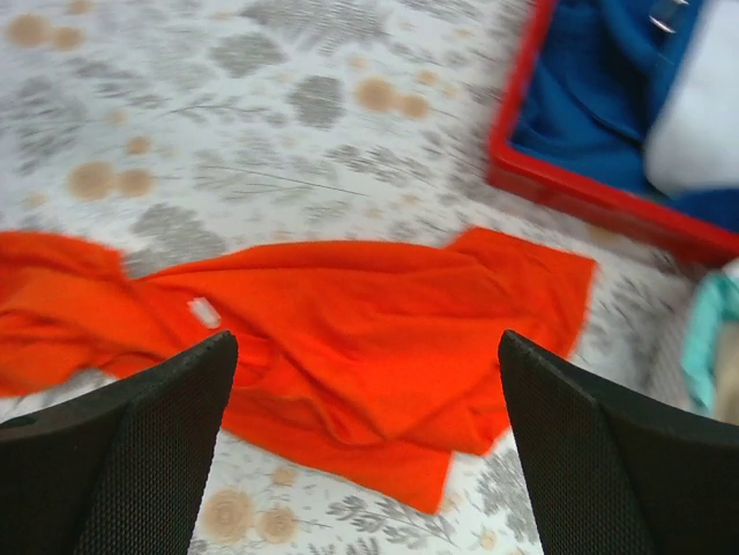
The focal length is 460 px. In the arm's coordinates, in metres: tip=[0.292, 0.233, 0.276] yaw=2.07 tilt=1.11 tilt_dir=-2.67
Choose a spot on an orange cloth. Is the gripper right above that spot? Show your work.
Orange cloth: at (367, 378)
Where the gripper would land: (353, 373)
Error right in the image: about 0.011 m
Error up in the image: about -0.004 m
Image right, in the arm's axes = (cos(yaw), sin(yaw)) = (cos(2.07), sin(2.07)) = (-0.479, 0.878)
Image up, in the arm's axes = (-sin(yaw), cos(yaw)) = (-0.878, -0.479)
Move = error right * image right + error up * image up = 0.011 * (-0.479, 0.878) + (-0.004) * (-0.878, -0.479) = (-0.002, 0.012) m
New position = tip + move = (0.292, 0.233) + (-0.002, 0.012) = (0.290, 0.245) m
Length of the move = sqrt((-0.002)^2 + 0.012^2) = 0.012 m
Lined up (within 0.02 m)? 0.012 < 0.02, so yes
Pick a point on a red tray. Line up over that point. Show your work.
Red tray: at (516, 172)
Where the gripper would land: (353, 373)
Error right in the image: about 0.132 m
Error up in the image: about 0.160 m
Image right, in the arm's axes = (cos(yaw), sin(yaw)) = (cos(2.07), sin(2.07)) = (-0.479, 0.878)
Image up, in the arm's axes = (-sin(yaw), cos(yaw)) = (-0.878, -0.479)
Move = error right * image right + error up * image up = 0.132 * (-0.479, 0.878) + 0.160 * (-0.878, -0.479) = (-0.204, 0.039) m
New position = tip + move = (0.292, 0.233) + (-0.204, 0.039) = (0.088, 0.272) m
Length of the move = sqrt((-0.204)^2 + 0.039^2) = 0.208 m
Lined up to begin with (within 0.02 m)? 0.208 >= 0.02, so no
